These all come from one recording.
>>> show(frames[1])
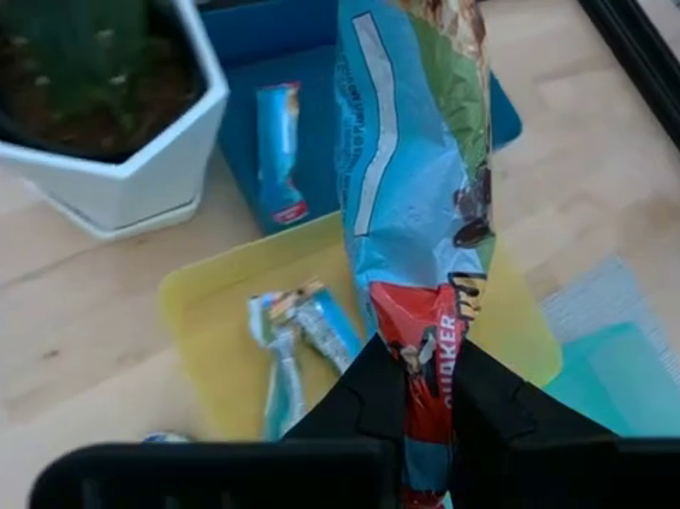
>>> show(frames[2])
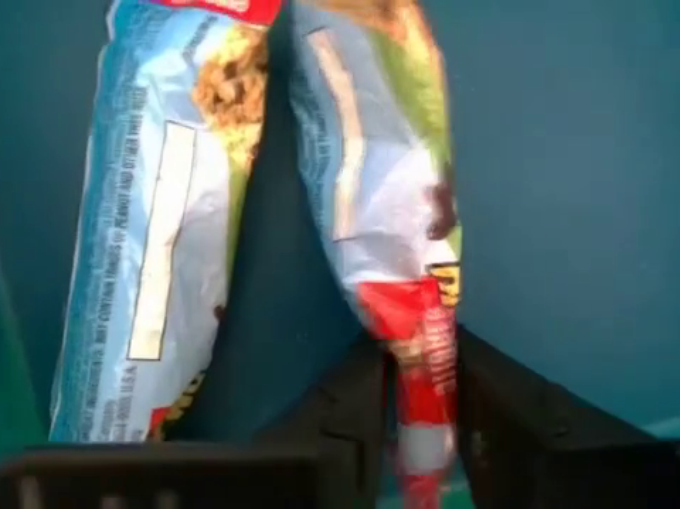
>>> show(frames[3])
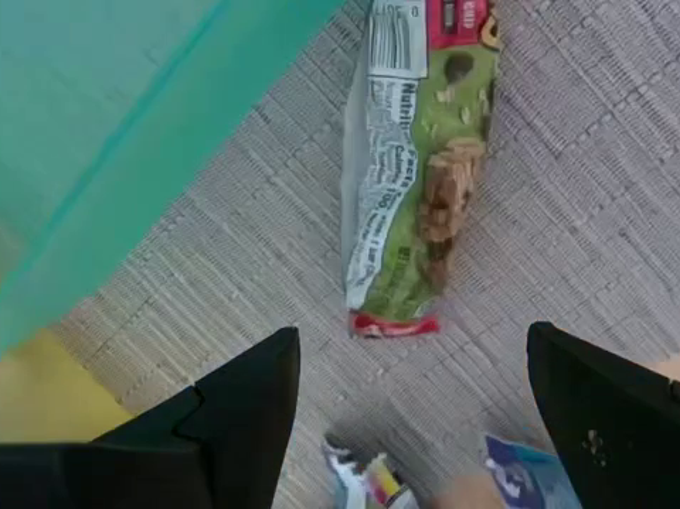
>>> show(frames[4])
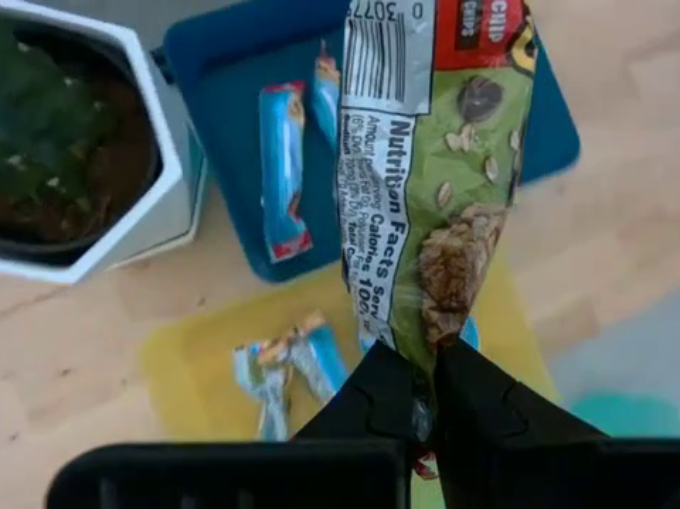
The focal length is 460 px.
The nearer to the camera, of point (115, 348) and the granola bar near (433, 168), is the granola bar near (433, 168).
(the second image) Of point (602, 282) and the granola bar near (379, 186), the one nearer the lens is the granola bar near (379, 186).
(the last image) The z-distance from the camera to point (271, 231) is 347 millimetres.
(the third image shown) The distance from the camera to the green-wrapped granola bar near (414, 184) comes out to 124 millimetres.
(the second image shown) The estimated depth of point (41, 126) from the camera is 109 millimetres.
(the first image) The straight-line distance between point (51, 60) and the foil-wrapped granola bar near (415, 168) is 208 millimetres.
